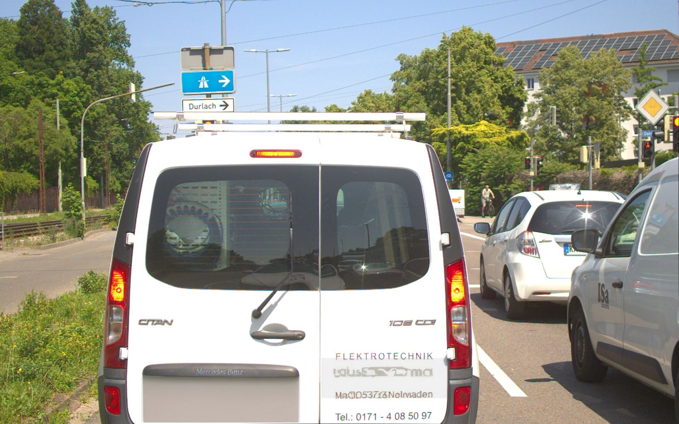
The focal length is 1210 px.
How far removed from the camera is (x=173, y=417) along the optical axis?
5270 millimetres

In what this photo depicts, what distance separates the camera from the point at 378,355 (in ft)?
17.2

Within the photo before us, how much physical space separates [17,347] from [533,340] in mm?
5257

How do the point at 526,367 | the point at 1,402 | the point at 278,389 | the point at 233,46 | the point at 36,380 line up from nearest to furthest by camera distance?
the point at 278,389, the point at 1,402, the point at 36,380, the point at 526,367, the point at 233,46

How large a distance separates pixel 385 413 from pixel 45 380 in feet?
11.7

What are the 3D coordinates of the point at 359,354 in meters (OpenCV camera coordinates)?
(0.10, 0.63, 5.24)

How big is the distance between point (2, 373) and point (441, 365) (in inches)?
175

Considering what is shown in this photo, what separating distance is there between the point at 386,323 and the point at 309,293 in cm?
36

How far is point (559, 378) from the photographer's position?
9.92m

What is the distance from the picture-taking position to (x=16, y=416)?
712 centimetres

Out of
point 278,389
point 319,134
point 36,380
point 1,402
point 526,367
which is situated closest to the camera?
point 278,389

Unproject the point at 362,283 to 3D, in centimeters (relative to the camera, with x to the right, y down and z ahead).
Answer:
(11, 33, 534)

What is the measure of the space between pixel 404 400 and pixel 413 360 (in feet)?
0.59

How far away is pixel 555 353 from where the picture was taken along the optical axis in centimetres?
1149

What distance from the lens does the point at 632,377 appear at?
28.0 ft

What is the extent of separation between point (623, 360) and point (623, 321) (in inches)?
11.2

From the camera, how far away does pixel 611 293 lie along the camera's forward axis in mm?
8842

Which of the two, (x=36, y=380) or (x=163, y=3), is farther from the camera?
(x=163, y=3)

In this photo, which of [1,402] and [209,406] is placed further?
[1,402]

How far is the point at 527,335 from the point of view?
504 inches

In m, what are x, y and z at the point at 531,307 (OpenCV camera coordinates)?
(2.24, 1.15, 13.98)

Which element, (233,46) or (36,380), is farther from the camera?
(233,46)

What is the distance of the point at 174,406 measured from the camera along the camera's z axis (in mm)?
5378
